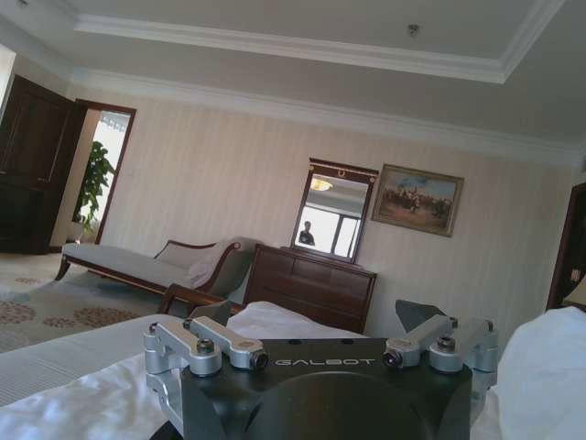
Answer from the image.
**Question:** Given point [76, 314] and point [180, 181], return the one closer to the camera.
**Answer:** The nearer one is point [76, 314].

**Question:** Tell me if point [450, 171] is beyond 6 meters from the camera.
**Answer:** no

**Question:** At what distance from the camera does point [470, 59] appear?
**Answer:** 2.60 meters or so.

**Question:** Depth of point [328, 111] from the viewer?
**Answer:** Roughly 3.80 meters from the viewpoint.

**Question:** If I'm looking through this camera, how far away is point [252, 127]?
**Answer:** The camera is 3.96 meters from point [252, 127].

